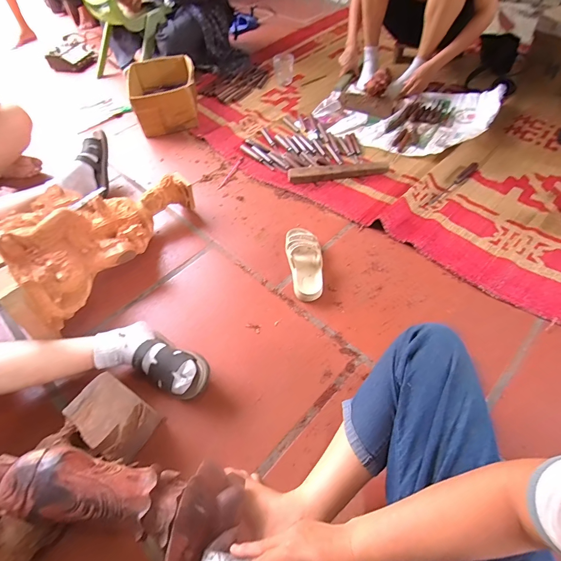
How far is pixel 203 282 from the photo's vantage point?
35.63 inches

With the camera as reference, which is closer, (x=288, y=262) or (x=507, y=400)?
(x=507, y=400)

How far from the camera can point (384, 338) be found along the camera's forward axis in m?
0.777

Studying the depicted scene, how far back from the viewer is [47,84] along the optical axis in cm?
159.8

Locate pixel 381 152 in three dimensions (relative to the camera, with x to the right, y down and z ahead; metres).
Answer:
(0.351, -0.442, 1.172)

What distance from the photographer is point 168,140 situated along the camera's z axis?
50.71 inches

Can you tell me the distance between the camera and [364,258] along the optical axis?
2.985ft

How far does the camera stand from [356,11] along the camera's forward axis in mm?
1344

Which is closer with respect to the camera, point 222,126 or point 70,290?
point 70,290

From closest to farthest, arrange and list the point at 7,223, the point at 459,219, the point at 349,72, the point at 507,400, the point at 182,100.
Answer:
the point at 507,400 < the point at 7,223 < the point at 459,219 < the point at 182,100 < the point at 349,72

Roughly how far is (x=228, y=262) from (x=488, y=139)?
1.021 meters

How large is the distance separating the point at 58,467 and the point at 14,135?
1.087 metres

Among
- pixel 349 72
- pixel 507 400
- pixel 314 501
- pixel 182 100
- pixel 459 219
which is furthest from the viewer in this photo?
pixel 349 72

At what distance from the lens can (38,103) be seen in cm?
150.0

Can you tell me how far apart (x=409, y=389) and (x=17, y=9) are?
265.7 cm

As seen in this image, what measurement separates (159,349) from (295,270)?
0.371 metres

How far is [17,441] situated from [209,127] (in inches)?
45.07

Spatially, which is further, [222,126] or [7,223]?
[222,126]

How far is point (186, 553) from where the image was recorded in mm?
456

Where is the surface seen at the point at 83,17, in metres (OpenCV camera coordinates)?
(-1.144, -1.529, 1.964)

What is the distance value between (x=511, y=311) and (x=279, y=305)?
21.41 inches

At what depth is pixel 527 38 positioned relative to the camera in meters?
1.462

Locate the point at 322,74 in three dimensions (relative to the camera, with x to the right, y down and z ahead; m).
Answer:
(0.199, -0.981, 1.611)
